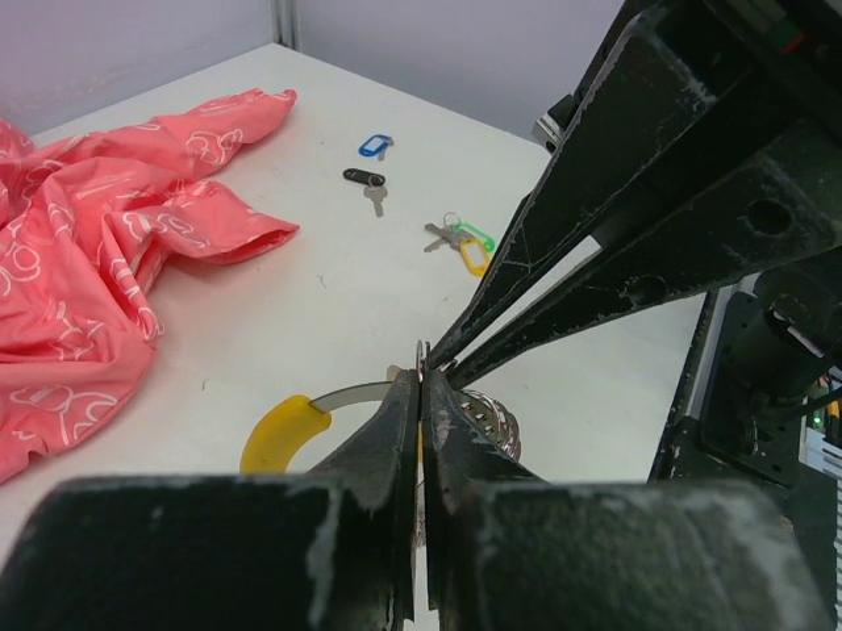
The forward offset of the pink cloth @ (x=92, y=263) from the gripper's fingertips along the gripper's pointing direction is 18.0 cm.
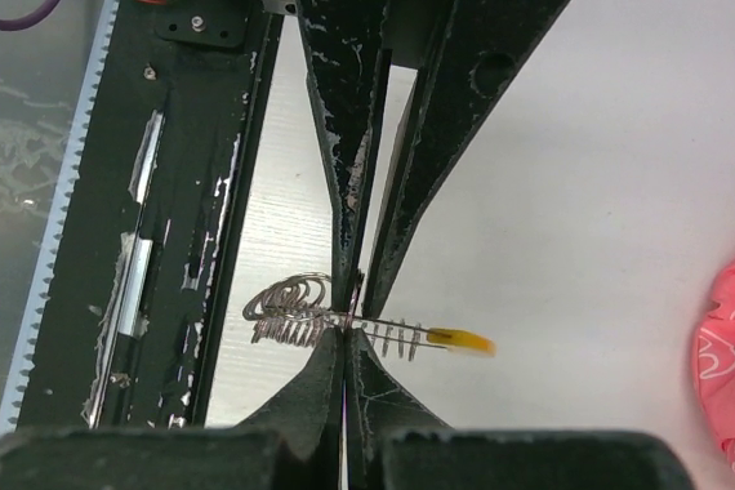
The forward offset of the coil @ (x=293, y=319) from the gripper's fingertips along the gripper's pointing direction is 1.6 cm.
